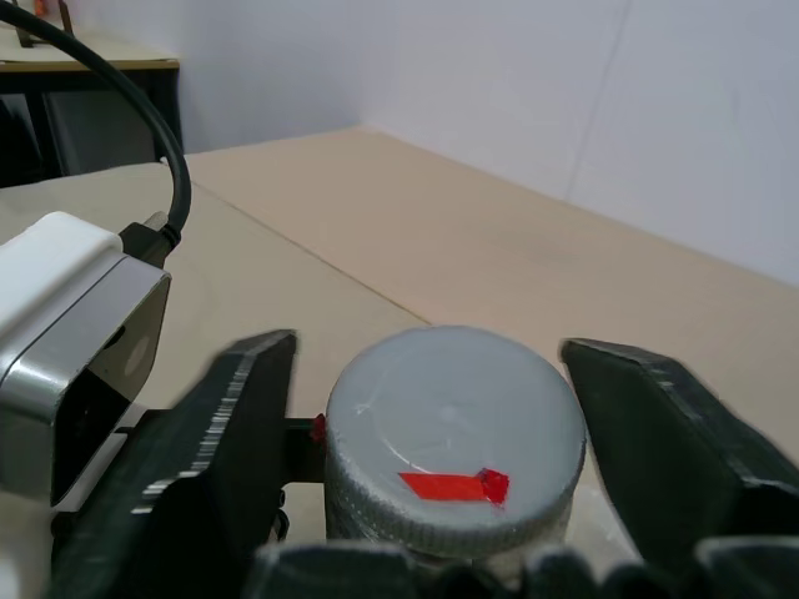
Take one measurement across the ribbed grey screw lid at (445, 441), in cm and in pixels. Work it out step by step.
Actual size ≈ 4.2 cm
Edges: (327, 439), (585, 444)
Size in pixels = √((585 - 327)² + (444 - 439)²) = 258 px
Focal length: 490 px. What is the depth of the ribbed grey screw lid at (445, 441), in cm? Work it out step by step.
Distance from the camera = focal length × actual size / size in pixels = 490 × 4.2 / 258 = 8.0 cm
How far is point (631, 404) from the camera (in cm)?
7.6
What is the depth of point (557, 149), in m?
0.681
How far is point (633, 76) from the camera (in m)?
0.594
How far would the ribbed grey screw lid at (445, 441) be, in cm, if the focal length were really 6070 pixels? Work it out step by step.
Distance from the camera = focal length × actual size / size in pixels = 6070 × 4.2 / 258 = 98.8 cm
